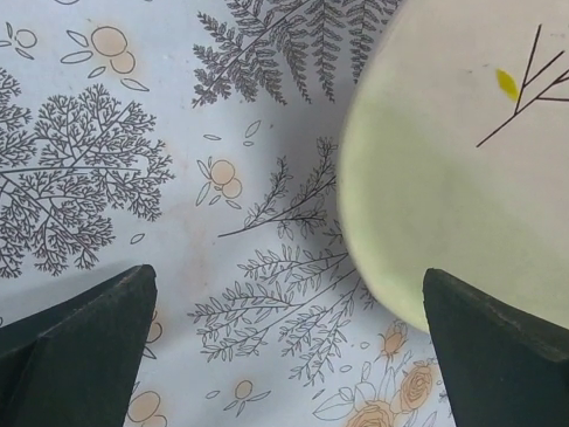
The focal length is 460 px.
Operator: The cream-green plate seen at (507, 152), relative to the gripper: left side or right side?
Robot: right
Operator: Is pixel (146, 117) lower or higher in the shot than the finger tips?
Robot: Higher.
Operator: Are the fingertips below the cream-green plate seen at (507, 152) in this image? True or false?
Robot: True.
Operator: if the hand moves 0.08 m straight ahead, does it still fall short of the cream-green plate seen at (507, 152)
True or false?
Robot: False.
